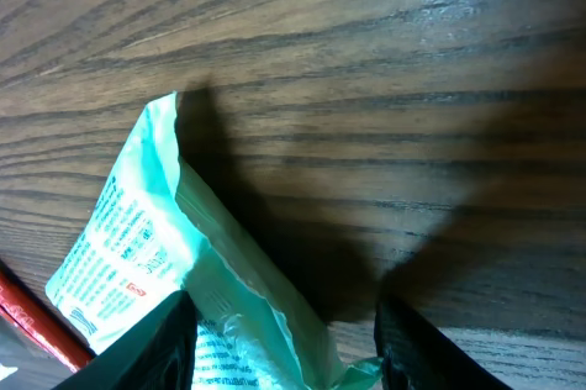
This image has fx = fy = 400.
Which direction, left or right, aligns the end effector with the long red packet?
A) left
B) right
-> A
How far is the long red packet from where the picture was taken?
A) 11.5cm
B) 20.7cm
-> B
